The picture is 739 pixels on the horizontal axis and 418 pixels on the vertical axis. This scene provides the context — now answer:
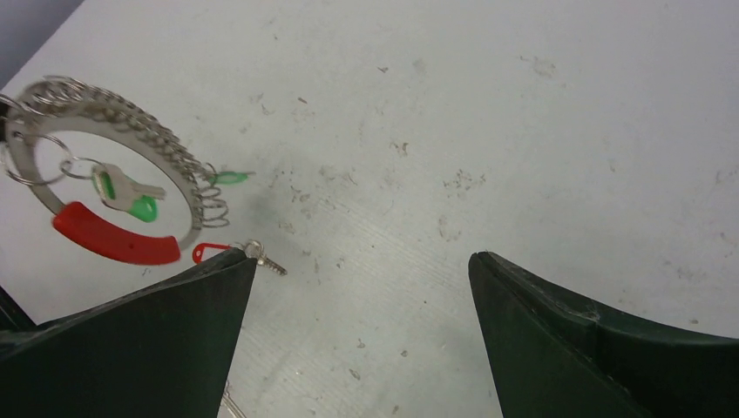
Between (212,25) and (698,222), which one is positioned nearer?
(698,222)

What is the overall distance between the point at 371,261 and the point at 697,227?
268 mm

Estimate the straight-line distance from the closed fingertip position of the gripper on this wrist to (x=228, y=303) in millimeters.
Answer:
51

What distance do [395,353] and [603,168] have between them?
24.1 cm

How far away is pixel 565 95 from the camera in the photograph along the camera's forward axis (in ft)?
1.169

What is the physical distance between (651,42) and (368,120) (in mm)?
281

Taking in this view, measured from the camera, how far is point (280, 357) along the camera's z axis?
1.080 feet

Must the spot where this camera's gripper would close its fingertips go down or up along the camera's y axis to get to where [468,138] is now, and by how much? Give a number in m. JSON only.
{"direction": "up", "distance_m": 0.085}

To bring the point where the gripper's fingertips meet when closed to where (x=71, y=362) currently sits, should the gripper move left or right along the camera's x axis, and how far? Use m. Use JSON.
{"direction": "left", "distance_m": 0.042}

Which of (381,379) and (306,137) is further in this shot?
(306,137)

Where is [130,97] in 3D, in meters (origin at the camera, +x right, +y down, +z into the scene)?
(-0.287, -0.135, 0.454)

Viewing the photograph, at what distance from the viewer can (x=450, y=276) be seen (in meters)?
0.325

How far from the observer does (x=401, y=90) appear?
0.390m

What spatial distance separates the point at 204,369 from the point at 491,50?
39.0cm

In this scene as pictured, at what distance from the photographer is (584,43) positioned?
37.0 cm

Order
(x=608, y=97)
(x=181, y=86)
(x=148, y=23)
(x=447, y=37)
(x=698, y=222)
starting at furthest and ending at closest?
(x=148, y=23)
(x=181, y=86)
(x=447, y=37)
(x=608, y=97)
(x=698, y=222)

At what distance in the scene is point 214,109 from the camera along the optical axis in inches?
16.75

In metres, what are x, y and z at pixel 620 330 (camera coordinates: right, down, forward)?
(0.044, 0.021, 0.065)

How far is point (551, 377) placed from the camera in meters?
0.082

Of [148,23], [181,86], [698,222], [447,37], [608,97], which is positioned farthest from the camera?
[148,23]

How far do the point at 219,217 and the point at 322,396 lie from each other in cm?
19.4

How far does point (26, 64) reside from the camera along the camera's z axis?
508 mm

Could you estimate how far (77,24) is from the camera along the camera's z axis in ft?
1.683

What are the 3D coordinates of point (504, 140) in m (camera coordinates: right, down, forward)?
(0.129, -0.063, 0.354)

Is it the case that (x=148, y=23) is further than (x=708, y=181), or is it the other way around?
(x=148, y=23)

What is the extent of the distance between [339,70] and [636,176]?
0.302m

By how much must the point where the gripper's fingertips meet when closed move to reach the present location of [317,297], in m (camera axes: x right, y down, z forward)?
(-0.041, 0.062, 0.190)
